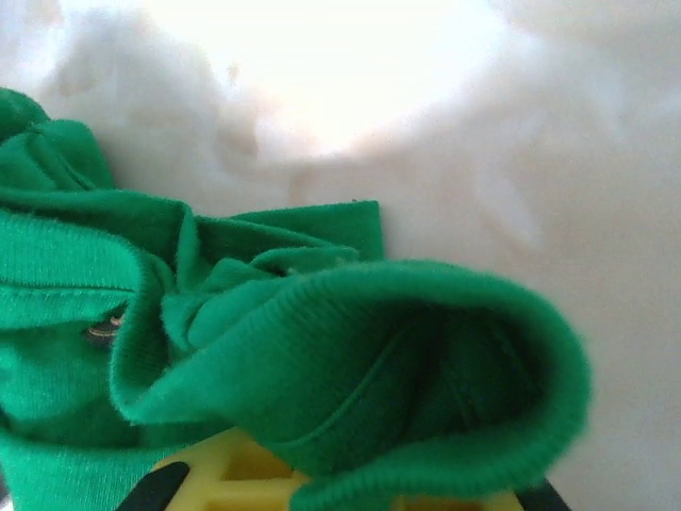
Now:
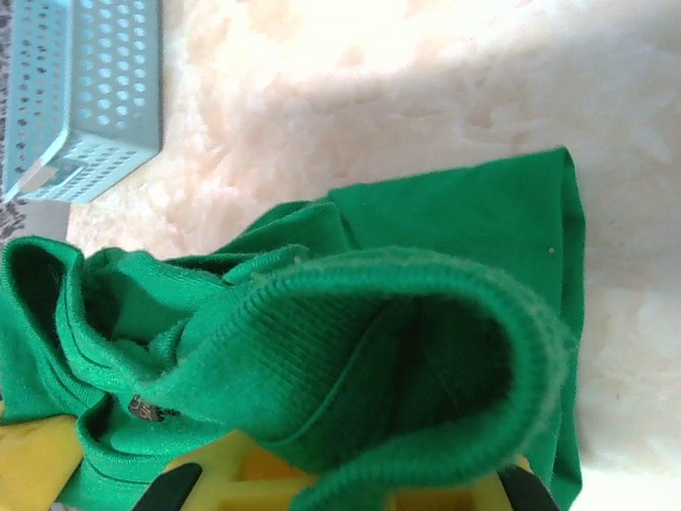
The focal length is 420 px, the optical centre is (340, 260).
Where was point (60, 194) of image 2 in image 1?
out of view
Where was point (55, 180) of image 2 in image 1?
out of view
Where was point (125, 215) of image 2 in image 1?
out of view
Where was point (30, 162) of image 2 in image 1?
out of view
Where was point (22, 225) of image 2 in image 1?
out of view
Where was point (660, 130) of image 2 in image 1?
[527, 189]
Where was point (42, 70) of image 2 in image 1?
out of view
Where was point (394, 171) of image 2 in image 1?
hidden
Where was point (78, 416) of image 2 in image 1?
out of view
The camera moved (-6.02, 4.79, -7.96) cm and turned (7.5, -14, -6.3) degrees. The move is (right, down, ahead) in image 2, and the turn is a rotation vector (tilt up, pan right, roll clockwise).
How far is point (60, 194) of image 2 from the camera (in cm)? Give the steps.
In image 1: out of view, so can't triangulate
Estimated depth: about 45.2 cm
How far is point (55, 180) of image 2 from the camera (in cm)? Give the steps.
In image 1: out of view, so can't triangulate
Estimated depth: about 41.0 cm
